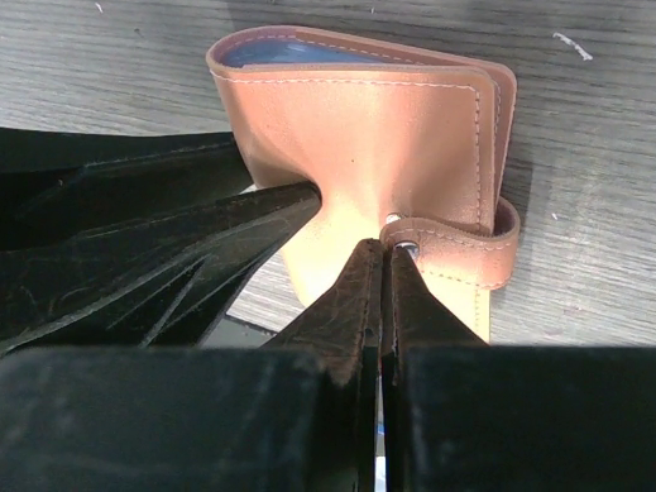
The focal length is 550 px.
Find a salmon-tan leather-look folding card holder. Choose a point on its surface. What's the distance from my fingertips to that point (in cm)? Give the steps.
Where the fingertips would meet: pixel (383, 252), depth ≈ 14.9 cm
Salmon-tan leather-look folding card holder: pixel (370, 118), depth ≈ 12.9 cm
Forward = object depth - fingertip depth = 12.9 - 14.9 = -2.0 cm
Right of the fingertips ≈ -0.3 cm
Down from the fingertips ≈ -3.4 cm
Distance = √(forward² + right² + down²) = √((-2.0)² + (-0.3)² + (-3.4)²) = 4.0 cm
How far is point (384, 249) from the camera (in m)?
0.134
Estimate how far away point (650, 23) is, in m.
0.107
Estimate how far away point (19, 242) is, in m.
0.126
